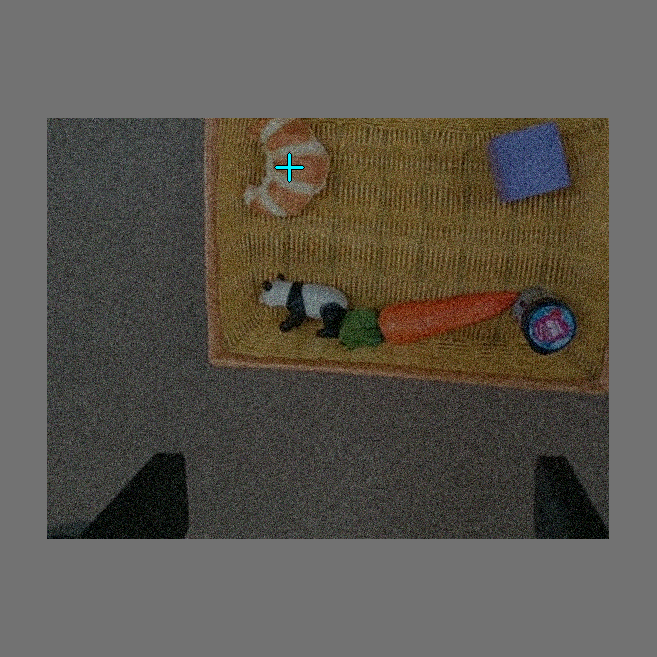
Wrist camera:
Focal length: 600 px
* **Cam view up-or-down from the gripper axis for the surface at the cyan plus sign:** up
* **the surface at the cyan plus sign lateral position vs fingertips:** left 0.09 metres
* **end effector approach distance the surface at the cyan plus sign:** 0.41 metres
